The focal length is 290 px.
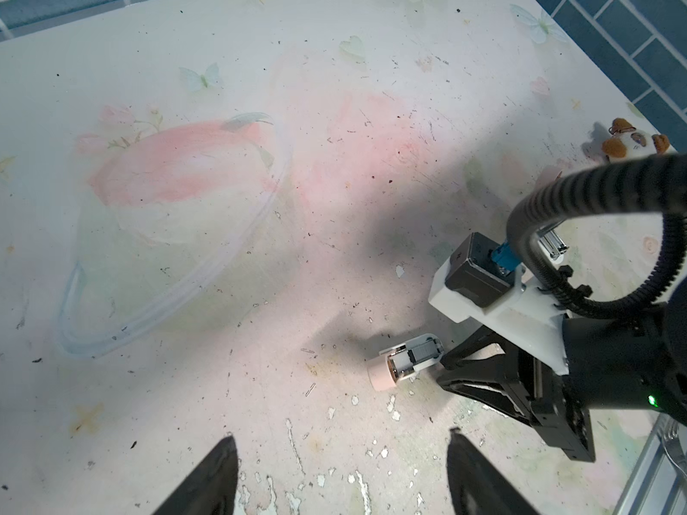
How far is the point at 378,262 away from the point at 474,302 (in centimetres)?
13.4

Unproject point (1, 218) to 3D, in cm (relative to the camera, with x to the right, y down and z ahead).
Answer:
(-28.2, -3.0, 23.8)

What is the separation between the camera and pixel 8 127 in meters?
0.265

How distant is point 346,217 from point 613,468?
36.9 cm

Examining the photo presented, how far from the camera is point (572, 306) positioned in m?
0.161

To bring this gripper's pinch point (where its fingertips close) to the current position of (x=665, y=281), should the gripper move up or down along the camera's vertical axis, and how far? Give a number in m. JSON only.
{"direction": "up", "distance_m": 0.048}

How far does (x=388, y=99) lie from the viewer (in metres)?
0.384

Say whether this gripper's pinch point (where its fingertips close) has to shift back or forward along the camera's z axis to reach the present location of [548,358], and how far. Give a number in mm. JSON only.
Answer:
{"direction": "forward", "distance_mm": 85}

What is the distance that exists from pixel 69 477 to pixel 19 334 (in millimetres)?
107

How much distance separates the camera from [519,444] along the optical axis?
272mm

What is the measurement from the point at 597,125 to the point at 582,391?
47.3 centimetres

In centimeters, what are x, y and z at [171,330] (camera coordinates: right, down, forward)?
(-14.4, 5.8, 23.7)

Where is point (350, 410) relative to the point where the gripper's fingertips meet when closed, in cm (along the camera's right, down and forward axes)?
(0.8, 6.8, 15.7)

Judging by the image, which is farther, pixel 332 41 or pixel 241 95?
pixel 332 41

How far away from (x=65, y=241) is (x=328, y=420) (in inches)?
10.40

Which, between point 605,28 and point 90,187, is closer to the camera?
point 90,187

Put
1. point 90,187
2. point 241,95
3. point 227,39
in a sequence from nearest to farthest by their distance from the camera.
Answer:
point 90,187, point 241,95, point 227,39

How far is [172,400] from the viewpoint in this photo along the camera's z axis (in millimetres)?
220

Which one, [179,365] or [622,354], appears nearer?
[622,354]

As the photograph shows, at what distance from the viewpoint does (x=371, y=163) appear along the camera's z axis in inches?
13.54

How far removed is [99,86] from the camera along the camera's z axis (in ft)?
0.981

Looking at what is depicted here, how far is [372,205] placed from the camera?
1.064 feet

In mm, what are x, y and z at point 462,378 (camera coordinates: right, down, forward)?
(97, 94, 231)

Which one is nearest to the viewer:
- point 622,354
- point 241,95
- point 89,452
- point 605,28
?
point 622,354

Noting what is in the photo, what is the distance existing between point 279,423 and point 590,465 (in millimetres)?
317

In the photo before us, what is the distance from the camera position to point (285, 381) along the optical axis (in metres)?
0.243

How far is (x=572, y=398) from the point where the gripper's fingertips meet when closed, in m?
0.167
